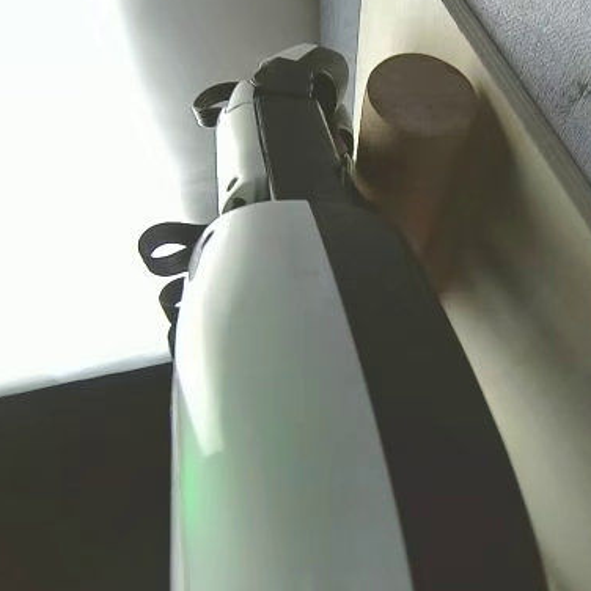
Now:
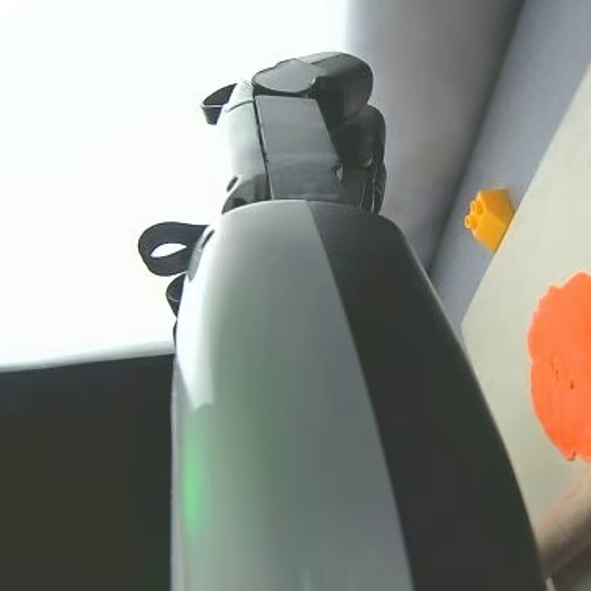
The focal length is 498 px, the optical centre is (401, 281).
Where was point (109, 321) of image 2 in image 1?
out of view
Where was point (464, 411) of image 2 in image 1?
on the gripper
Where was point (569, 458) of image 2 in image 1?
hidden
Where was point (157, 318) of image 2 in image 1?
[22, 348]
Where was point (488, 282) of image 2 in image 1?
hidden
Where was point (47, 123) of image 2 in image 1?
out of view
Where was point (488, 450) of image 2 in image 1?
on the gripper
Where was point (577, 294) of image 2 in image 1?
hidden
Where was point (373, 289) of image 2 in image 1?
on the gripper
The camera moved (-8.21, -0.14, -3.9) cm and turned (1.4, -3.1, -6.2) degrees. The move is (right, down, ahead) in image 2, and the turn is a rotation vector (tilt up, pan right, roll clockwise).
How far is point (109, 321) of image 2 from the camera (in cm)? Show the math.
In image 1: out of view, so can't triangulate
Depth by eye ≈ 49.2 cm
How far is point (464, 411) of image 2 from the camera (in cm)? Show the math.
In image 1: it moves with the camera, so can't triangulate
Depth by eye ≈ 6.3 cm
